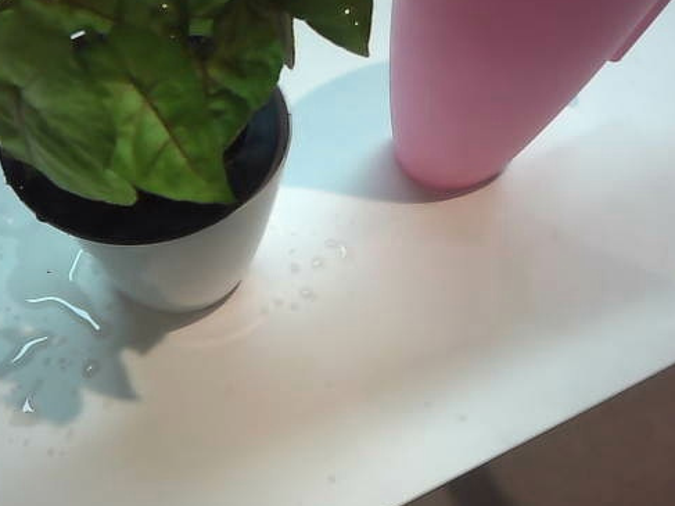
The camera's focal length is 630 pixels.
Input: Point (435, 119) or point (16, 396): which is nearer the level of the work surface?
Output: point (16, 396)
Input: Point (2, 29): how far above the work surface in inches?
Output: 9.8 inches
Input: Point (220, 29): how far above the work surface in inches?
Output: 8.2 inches
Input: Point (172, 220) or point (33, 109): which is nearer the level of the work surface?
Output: point (172, 220)
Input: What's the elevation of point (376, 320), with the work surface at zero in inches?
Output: 0.0 inches
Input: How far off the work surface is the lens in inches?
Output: 14.2 inches
